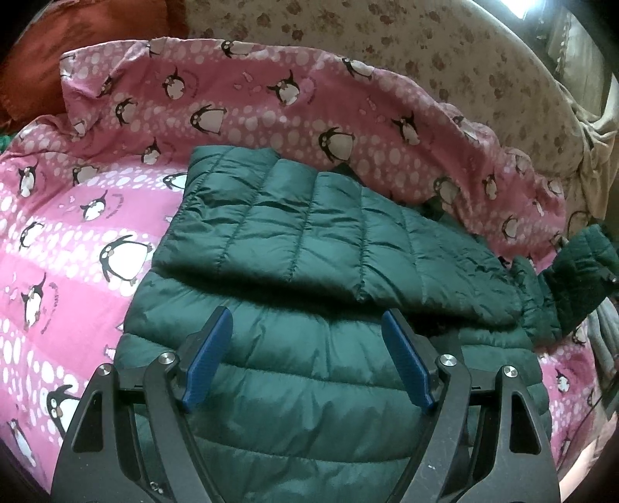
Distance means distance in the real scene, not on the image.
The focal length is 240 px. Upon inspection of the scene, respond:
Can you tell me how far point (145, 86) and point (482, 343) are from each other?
56.5cm

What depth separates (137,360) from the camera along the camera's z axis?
10.0 cm

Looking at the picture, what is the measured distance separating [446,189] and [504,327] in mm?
231

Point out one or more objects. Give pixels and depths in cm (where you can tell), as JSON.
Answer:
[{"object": "orange-red cushion", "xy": [46, 58]}, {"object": "pink penguin-print sheet", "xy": [69, 240]}, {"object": "floral beige mattress", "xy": [387, 46]}, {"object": "dark green quilted puffer jacket", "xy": [309, 240], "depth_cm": 16.9}]

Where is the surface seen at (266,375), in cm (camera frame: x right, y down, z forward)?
(-2.2, 6.6, 11.7)

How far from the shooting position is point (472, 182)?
1.035ft

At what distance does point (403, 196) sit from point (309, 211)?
0.702ft

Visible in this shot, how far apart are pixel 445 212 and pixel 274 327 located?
1.063 feet

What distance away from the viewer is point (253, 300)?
14.4cm

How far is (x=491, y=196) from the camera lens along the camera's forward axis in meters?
0.322

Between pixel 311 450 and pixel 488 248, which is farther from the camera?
pixel 488 248

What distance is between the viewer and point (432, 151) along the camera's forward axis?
301 millimetres

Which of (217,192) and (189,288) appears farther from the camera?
(217,192)

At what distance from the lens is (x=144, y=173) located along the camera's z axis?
0.257 meters

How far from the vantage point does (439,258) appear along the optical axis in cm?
20.2

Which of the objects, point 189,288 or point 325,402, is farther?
point 189,288

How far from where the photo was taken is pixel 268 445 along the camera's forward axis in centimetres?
9.2

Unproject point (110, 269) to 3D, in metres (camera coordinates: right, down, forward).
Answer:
(-0.161, 0.013, 0.148)
